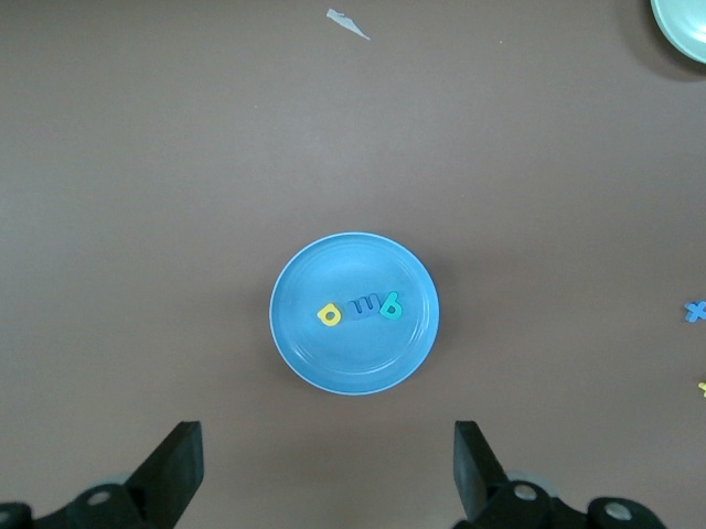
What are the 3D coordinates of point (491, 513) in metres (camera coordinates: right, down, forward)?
(0.031, 0.056, 0.097)

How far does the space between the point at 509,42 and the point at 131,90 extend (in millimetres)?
429

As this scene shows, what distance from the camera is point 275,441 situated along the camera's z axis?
551 mm

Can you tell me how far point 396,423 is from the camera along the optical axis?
21.70 inches

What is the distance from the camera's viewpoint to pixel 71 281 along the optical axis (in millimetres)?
511

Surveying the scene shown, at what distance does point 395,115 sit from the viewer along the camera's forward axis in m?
0.49

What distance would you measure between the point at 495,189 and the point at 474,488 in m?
0.44

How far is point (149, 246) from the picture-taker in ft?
1.66

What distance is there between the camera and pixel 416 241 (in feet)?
1.69

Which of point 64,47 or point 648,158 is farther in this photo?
point 648,158

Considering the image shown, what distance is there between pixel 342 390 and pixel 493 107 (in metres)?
0.38

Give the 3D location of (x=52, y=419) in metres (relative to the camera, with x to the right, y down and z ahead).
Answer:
(-0.387, 0.191, 0.539)

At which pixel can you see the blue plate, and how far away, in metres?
[353,265], 0.511 metres

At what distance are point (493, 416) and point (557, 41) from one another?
458 mm

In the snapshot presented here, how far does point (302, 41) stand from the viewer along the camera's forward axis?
0.47 m

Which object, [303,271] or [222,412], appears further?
[222,412]

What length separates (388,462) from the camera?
1.837ft
